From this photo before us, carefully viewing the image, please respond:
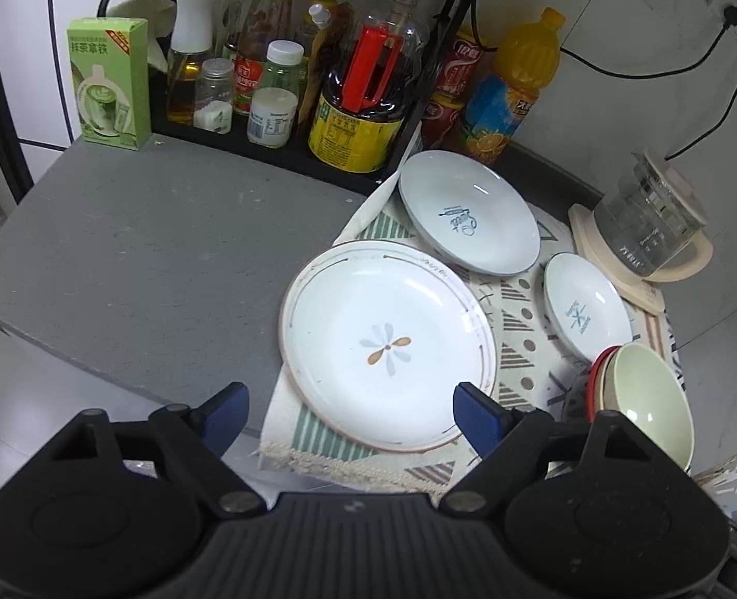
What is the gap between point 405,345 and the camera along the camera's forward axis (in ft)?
1.14

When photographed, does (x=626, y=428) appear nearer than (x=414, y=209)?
Yes

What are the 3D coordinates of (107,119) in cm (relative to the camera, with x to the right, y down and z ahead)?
(-29.7, -20.7, 33.3)

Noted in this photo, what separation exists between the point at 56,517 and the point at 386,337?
12.25 inches

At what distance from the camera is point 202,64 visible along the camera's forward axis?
0.34m

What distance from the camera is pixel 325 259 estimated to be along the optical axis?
0.34 m

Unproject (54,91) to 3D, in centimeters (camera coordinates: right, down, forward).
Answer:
(-69.9, -46.8, 55.4)

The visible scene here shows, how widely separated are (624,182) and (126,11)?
722 mm

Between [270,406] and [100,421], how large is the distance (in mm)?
217

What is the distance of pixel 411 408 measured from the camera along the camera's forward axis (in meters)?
0.32

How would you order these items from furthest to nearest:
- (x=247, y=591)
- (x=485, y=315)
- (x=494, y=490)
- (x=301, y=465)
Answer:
1. (x=485, y=315)
2. (x=301, y=465)
3. (x=494, y=490)
4. (x=247, y=591)

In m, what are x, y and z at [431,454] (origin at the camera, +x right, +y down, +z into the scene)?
(0.053, 0.130, 0.304)

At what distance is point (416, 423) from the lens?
0.30m

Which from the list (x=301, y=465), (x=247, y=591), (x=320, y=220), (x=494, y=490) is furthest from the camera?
(x=320, y=220)

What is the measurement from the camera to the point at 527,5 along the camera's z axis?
0.37m

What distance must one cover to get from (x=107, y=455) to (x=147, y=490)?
1.7 centimetres

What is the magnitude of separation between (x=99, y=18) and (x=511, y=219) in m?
0.55

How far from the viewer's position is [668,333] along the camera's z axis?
1.745 feet

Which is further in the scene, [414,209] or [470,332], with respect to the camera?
[414,209]

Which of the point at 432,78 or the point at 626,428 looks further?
the point at 432,78

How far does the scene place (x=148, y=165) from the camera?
370mm

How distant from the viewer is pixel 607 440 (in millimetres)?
80

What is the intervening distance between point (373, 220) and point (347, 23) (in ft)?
0.74
